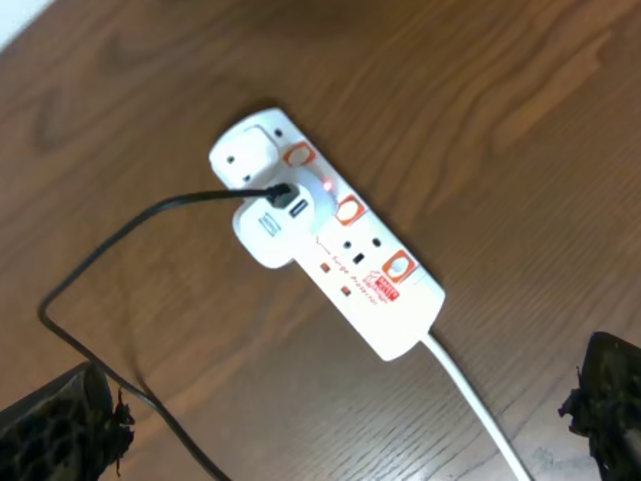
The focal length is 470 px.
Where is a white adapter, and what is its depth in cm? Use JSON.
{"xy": [320, 228], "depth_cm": 33.9}
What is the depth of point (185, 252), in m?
0.38
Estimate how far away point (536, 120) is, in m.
0.35
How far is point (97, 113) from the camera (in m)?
0.40
